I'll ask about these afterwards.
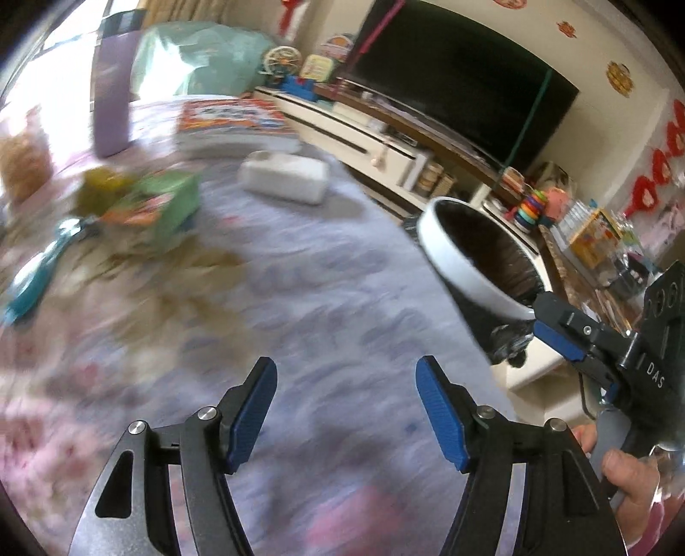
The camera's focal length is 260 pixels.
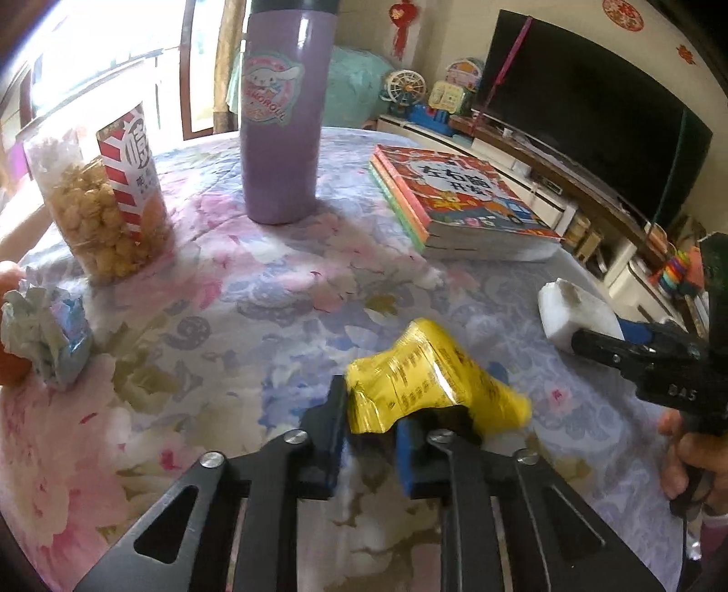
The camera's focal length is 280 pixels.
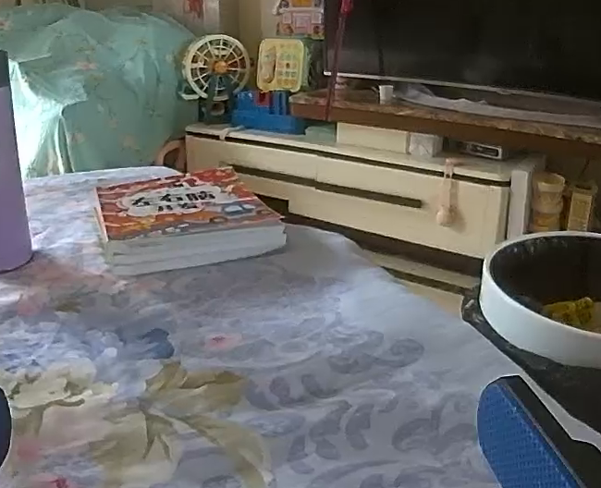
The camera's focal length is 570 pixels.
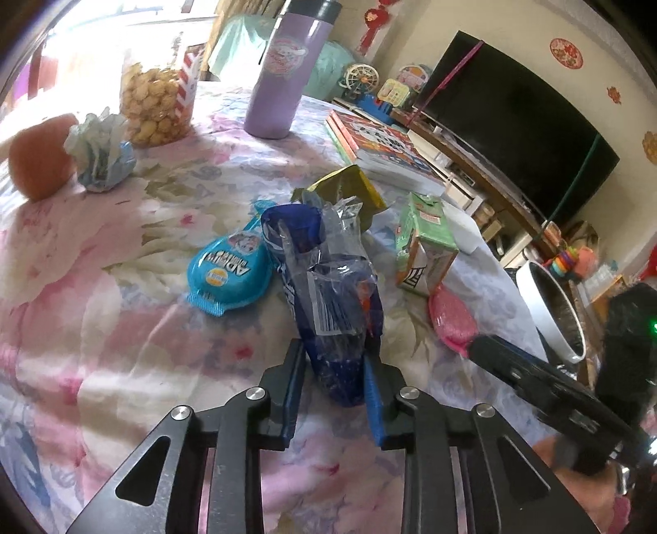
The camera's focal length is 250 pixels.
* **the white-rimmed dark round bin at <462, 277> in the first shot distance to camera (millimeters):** 229
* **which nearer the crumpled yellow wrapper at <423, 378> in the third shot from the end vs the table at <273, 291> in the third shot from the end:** crumpled yellow wrapper
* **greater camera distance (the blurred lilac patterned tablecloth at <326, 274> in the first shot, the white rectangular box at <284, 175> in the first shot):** white rectangular box
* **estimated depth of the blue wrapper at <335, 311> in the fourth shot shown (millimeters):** 110
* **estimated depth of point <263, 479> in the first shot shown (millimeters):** 97
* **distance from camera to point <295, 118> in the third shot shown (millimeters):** 1715
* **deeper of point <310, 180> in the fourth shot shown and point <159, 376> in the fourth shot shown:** point <310, 180> in the fourth shot shown
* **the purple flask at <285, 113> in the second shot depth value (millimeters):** 128
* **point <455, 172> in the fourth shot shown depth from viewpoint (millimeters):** 1195
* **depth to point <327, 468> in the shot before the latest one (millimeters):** 244
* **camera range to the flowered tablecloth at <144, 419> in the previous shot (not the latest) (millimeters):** 268
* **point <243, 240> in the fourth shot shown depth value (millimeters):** 136
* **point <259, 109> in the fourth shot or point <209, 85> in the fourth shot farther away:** point <209, 85> in the fourth shot
